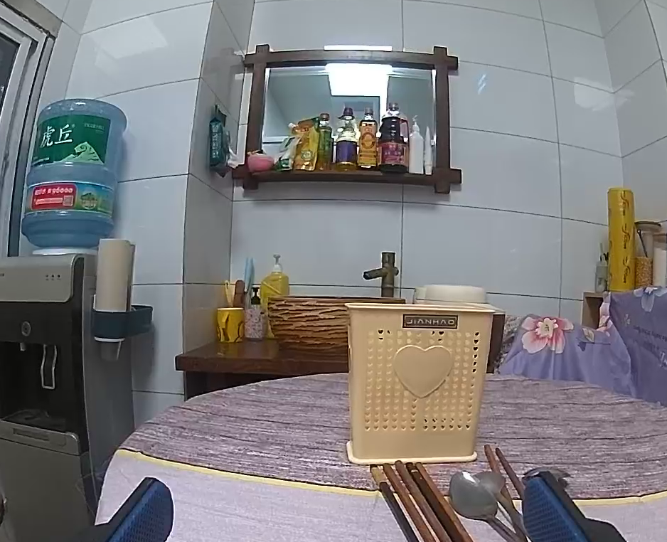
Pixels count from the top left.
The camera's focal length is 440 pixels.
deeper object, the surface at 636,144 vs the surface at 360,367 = surface at 636,144
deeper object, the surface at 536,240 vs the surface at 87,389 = surface at 536,240
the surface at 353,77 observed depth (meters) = 1.53
